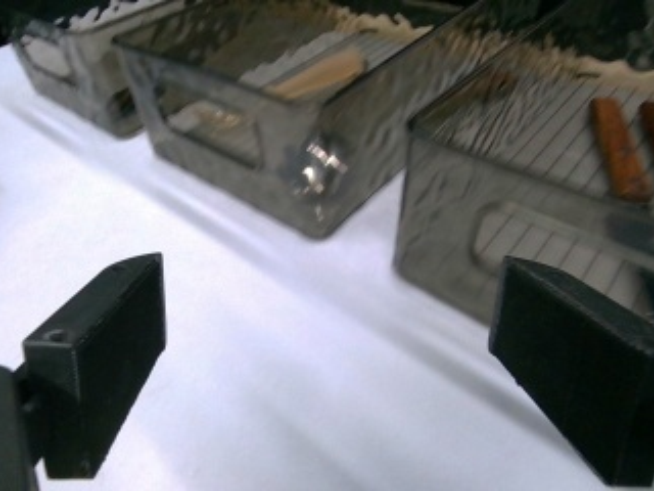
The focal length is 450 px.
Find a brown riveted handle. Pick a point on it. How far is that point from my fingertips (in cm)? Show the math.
Where the fingertips would meet: pixel (318, 271), depth ≈ 11.2 cm
Brown riveted handle: pixel (632, 187), depth ≈ 22.3 cm
Ahead = object depth - fingertip depth = 22.3 - 11.2 = 11.1 cm
Right of the fingertips ≈ 16.8 cm
Down from the fingertips ≈ -3.6 cm
Straight-line distance = sqrt(ahead^2 + right^2 + down^2) = sqrt(11.1^2 + 16.8^2 + (-3.6)^2) = 20.5 cm
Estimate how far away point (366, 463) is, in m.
0.153
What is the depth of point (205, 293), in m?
0.214
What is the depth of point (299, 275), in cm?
21.6
